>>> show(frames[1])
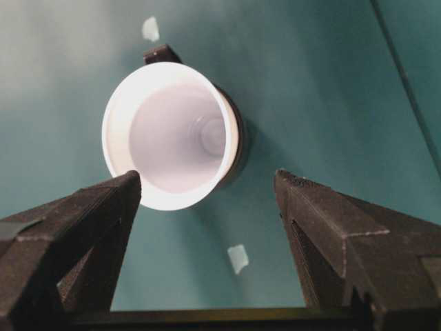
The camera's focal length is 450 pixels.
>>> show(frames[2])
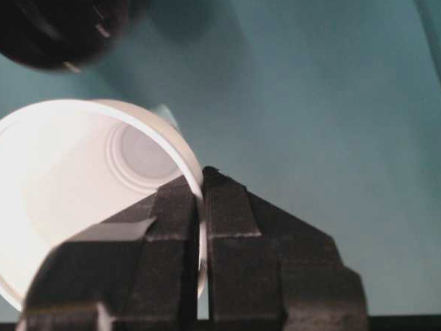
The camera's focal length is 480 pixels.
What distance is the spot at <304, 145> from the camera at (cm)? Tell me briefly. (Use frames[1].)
Estimated at 32.5 centimeters.
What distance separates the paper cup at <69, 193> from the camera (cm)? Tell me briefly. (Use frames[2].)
Close to 17.1 centimeters.
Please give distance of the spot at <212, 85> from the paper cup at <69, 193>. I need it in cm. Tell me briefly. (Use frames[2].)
Best guess: 13.4 centimeters.
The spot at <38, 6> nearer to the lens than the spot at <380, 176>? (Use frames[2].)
yes
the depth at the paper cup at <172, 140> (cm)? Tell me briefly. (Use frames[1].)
The camera is 30.6 centimeters from the paper cup at <172, 140>.
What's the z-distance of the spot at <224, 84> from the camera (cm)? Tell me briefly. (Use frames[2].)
Approximately 28.1 centimeters.
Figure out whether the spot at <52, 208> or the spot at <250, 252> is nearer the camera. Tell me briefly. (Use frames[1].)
The spot at <52, 208> is nearer the lens.
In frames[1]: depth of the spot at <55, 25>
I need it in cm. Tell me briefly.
35.8 centimeters or so.
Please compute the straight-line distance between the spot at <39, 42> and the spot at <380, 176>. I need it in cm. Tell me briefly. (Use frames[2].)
roughly 20.7 centimeters
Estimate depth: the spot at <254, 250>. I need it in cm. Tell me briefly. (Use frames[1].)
Around 33.0 centimeters.
